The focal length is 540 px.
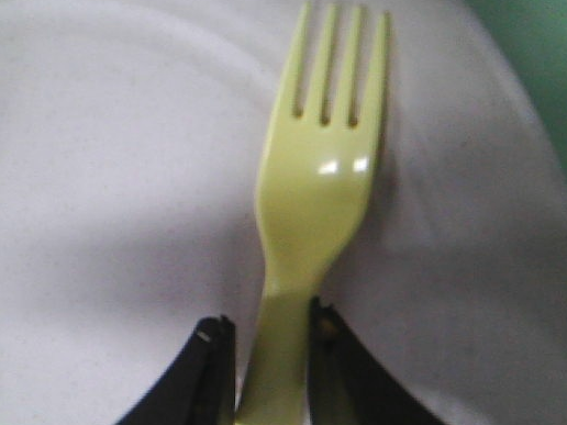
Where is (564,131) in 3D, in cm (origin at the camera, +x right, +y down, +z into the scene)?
(6.3, -1.8, 12.5)

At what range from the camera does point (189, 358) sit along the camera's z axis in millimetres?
93

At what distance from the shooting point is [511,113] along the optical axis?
117mm

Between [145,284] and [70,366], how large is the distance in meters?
0.032

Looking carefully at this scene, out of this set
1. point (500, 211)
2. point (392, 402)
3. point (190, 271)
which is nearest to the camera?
point (392, 402)

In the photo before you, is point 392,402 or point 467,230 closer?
point 392,402

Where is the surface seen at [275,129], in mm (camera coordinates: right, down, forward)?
(-2, -19, 120)

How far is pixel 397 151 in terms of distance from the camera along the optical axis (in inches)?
4.67

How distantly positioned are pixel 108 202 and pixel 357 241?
2.45 inches

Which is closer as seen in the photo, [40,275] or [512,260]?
[512,260]

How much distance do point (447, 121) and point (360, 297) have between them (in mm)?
43

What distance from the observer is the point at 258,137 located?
0.421 ft

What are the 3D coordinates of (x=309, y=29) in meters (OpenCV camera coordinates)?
(0.006, -0.040, 0.117)

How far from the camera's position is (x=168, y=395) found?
81 millimetres

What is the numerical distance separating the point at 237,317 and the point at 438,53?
7.8cm

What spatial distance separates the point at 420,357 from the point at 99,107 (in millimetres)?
96

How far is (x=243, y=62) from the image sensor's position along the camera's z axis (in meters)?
0.125

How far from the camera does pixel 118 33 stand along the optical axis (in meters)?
0.126

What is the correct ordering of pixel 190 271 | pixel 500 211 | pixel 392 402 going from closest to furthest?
pixel 392 402 → pixel 500 211 → pixel 190 271

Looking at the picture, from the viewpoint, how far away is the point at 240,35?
124 mm

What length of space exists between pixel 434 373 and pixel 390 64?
70 mm

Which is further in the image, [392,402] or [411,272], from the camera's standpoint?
[411,272]

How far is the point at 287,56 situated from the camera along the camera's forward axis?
0.122 m
